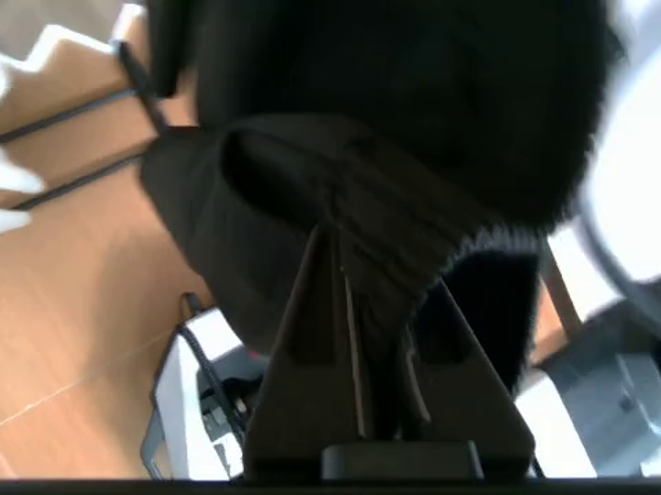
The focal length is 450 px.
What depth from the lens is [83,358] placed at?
1.089 meters

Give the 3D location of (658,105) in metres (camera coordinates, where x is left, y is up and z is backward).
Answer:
(-0.738, 0.320, -1.003)

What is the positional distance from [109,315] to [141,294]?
0.088 metres

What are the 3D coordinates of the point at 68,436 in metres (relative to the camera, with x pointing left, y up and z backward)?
(0.627, -0.454, -1.068)

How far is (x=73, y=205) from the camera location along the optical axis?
3.602ft

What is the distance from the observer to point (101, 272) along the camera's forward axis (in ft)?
3.646

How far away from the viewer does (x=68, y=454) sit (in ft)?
3.496

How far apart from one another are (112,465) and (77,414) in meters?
0.152

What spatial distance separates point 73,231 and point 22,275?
15.1 centimetres

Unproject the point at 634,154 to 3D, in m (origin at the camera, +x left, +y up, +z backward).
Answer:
(-0.752, 0.230, -1.106)

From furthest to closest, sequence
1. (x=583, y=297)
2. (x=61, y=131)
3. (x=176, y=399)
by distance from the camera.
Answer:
1. (x=583, y=297)
2. (x=61, y=131)
3. (x=176, y=399)

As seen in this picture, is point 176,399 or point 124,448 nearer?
point 176,399

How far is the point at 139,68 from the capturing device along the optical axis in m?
1.126

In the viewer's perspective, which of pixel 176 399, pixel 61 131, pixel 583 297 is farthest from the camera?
pixel 583 297

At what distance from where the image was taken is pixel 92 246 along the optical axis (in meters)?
1.108

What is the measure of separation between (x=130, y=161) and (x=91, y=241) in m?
0.221

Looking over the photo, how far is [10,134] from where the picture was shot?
1.041 metres

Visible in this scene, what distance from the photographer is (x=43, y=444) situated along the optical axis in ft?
3.446

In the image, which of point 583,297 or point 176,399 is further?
point 583,297

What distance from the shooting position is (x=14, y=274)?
1.050m

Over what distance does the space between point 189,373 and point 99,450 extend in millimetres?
397

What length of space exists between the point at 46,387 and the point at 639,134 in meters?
1.539

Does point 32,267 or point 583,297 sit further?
point 583,297
